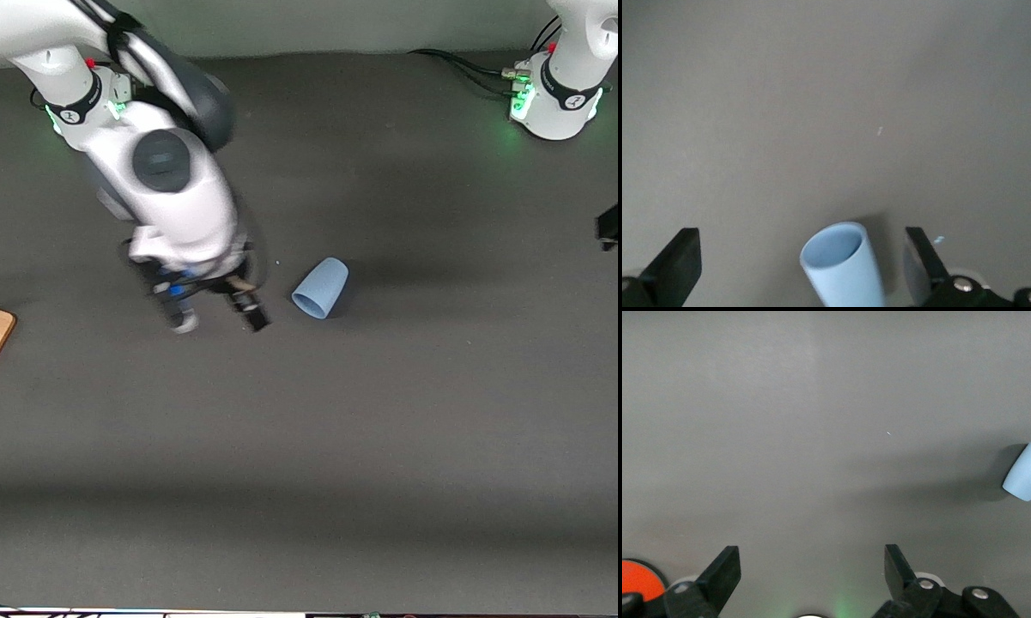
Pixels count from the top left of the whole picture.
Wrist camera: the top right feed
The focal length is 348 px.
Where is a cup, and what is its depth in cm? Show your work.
Pixel: (844, 274)
Edges: (815, 290), (877, 268)
Apparent size = sqrt((877 - 815)**2 + (290 - 268)**2) = 66 px
Real size ~ 7.3 cm
Depth = focal length * real size / apparent size = 348 * 7.3 / 66 = 38.5 cm
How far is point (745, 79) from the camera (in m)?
0.406
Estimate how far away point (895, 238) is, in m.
0.430
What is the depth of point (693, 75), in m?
0.409
